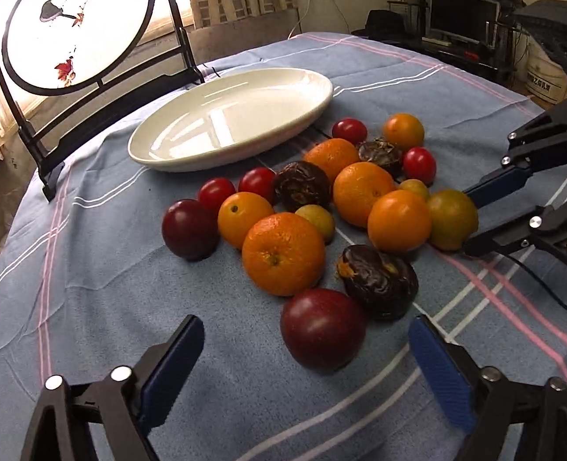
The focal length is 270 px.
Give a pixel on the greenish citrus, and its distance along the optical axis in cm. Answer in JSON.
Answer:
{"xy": [452, 219], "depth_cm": 13.2}

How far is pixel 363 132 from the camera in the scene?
232mm

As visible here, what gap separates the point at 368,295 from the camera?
0.399 ft

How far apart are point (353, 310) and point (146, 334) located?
0.425 ft

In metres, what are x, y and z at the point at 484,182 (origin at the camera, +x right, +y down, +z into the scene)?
(0.129, -0.034, 0.138)

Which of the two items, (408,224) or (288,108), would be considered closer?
(408,224)

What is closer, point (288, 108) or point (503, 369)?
point (503, 369)

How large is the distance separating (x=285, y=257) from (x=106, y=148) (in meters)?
0.41

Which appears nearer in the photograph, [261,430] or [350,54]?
[261,430]

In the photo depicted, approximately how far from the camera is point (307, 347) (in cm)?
10.3

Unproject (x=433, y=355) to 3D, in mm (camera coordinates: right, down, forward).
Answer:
(52, 44, 77)

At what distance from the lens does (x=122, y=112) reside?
403 mm

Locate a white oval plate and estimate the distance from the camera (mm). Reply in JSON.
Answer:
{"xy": [231, 117], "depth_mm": 324}

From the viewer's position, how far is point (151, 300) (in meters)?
0.17

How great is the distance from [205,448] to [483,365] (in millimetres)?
147

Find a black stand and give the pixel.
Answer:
[77,23]

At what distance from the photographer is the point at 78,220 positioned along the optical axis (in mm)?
240

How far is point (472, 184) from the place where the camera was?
0.18m

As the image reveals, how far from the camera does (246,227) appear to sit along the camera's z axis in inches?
6.32

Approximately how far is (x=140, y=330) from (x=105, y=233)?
0.13m
